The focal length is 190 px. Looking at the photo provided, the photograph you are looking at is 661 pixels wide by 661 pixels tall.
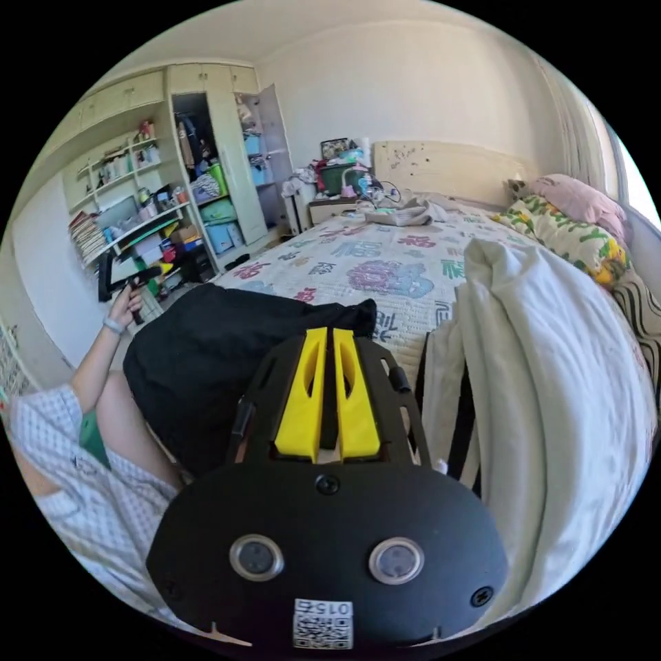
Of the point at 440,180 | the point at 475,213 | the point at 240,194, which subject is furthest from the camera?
the point at 240,194

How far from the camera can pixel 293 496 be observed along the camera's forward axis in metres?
0.04

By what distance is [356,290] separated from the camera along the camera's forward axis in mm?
488

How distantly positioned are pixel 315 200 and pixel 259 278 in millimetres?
2185

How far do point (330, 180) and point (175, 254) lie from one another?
93.93 inches

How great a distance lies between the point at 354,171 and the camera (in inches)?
69.92

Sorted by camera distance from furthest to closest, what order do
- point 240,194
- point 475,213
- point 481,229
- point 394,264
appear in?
point 240,194, point 475,213, point 481,229, point 394,264

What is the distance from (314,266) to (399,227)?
0.62 m

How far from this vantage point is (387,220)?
3.103 ft

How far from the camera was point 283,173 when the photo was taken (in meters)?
2.52

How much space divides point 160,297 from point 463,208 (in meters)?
4.05

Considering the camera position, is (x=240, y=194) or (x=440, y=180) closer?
(x=440, y=180)

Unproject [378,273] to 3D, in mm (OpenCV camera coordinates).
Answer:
(144, -184, 546)

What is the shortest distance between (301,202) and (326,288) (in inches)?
91.75

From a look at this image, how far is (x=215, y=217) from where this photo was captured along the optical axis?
220.2 cm

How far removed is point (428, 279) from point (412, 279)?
45mm

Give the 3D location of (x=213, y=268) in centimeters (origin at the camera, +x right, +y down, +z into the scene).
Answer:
(-162.4, -92.3, 232.4)

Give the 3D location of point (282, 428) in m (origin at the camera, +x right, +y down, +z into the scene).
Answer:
(-0.017, 0.033, 0.064)

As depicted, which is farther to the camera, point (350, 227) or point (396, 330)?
point (350, 227)

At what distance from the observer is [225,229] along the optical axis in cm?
245.3

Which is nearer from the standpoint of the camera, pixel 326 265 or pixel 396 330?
pixel 396 330

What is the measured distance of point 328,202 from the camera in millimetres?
2027

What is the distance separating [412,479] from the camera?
44 millimetres
